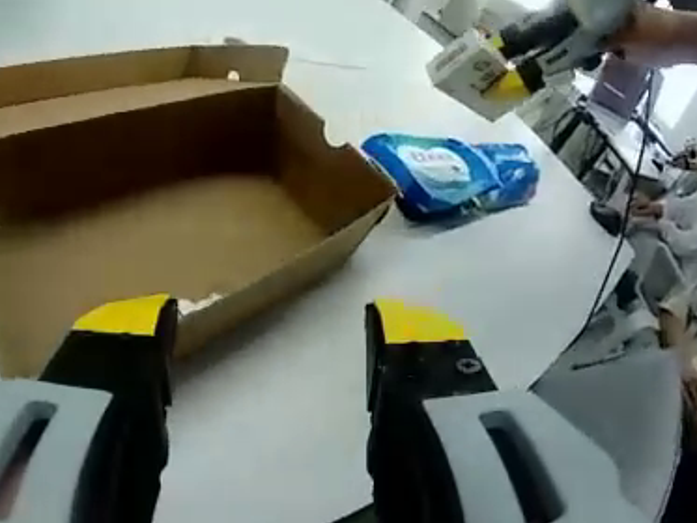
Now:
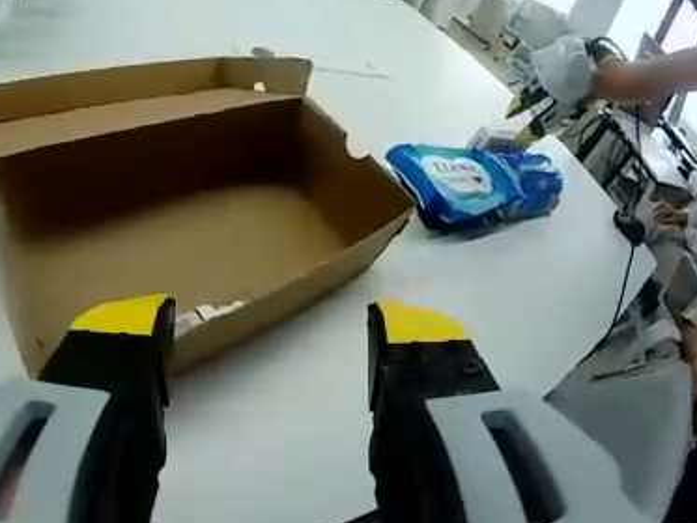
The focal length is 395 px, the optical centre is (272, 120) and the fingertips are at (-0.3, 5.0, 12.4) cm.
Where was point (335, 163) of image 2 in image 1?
[312, 152]
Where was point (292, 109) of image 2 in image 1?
[267, 97]
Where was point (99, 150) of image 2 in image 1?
[69, 139]
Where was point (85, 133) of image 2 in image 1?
[54, 122]
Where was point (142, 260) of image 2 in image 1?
[114, 253]
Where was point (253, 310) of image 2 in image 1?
[232, 304]
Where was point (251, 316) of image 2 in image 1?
[231, 309]
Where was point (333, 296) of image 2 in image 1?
[313, 286]
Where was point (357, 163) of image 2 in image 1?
[335, 152]
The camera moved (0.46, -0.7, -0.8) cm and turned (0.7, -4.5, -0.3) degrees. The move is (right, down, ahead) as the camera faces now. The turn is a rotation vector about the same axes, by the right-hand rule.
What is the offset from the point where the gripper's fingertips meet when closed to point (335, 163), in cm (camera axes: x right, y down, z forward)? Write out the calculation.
In image 1: (312, 152)
Lens distortion: small
Corrected for the turn = (312, 152) rotated by (-0.7, 4.5, 0.3) degrees = (344, 158)
Parallax in x = 344 - 335 = 9 px, too small to triangulate
Depth ~ 35.5 cm
Right of the camera = (x - centre x) * depth / focal length = (335 - 272) * 35.5 / 395 = 5.7 cm
Down from the camera = (y - centre y) * depth / focal length = (163 - 120) * 35.5 / 395 = 3.9 cm
Offset = (right, down, depth) - fingertips = (5.7, 3.9, 35.5) - (-0.3, 5.0, 12.4) = (6.0, -1.1, 23.1) cm
Between the fingers? no
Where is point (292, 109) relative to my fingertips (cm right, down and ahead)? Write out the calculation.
In image 1: (267, 97)
Lens distortion: small
Corrected for the turn = (267, 97) rotated by (-0.7, 4.5, 0.3) degrees = (298, 102)
Parallax in y = 102 - 109 = -7 px, too small to triangulate
Depth ~ 37.6 cm
Right of the camera = (x - centre x) * depth / focal length = (292 - 272) * 37.6 / 395 = 1.9 cm
Down from the camera = (y - centre y) * depth / focal length = (109 - 120) * 37.6 / 395 = -1.0 cm
Offset = (right, down, depth) - fingertips = (1.9, -1.0, 37.6) - (-0.3, 5.0, 12.4) = (2.2, -6.0, 25.2) cm
Between the fingers? no
